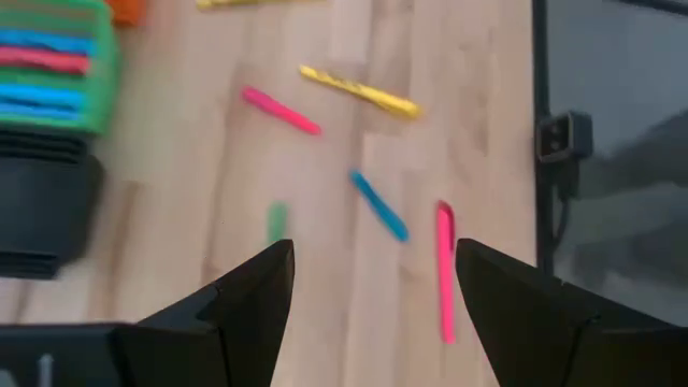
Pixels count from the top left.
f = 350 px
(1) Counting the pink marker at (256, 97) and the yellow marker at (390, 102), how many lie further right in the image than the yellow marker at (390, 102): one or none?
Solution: none
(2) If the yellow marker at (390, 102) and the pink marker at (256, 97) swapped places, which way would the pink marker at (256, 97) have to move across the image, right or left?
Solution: right
